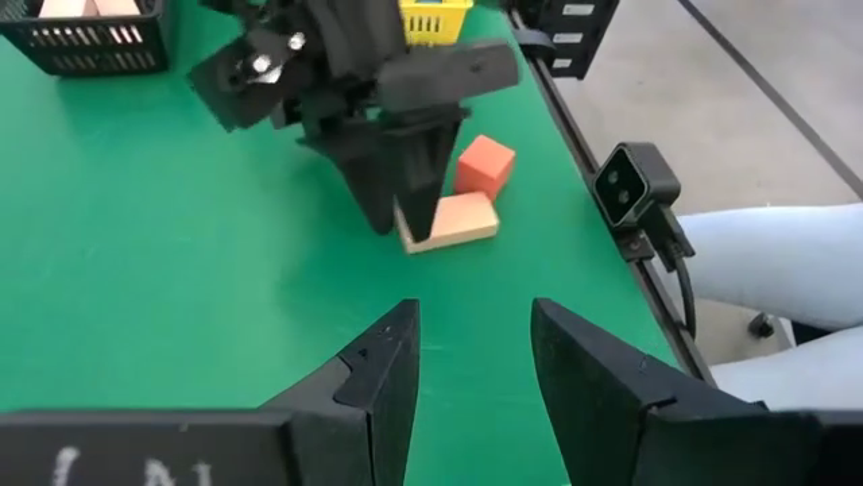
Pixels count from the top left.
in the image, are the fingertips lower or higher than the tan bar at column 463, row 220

lower

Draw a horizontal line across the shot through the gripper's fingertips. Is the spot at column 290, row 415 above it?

no

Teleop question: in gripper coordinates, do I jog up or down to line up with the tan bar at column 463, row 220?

down

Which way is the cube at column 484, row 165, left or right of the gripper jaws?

right

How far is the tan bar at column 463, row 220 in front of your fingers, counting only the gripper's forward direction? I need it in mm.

170 mm

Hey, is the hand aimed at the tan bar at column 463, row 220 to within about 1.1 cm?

no

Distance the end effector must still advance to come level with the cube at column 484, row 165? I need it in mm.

189 mm

